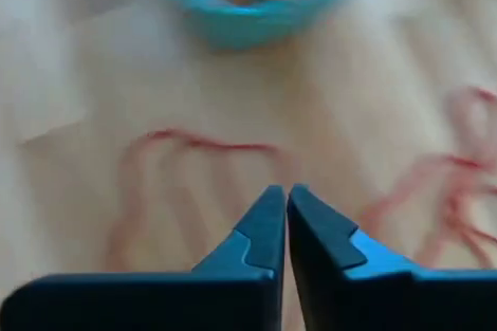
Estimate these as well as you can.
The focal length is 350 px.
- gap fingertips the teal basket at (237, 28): 81 mm
